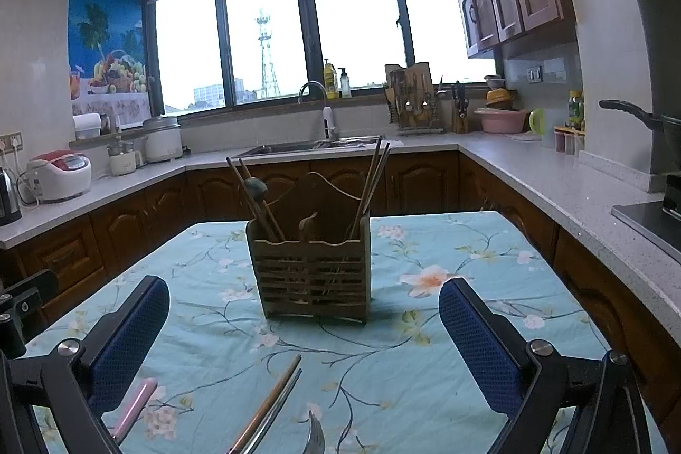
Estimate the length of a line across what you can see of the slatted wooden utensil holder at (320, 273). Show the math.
Real span ≈ 18.9 cm
Edges: (308, 173), (308, 315)
Apparent span = 315 - 173 = 142 px
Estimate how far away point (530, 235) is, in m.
0.636
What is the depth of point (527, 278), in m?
0.386
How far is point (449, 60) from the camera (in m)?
2.081
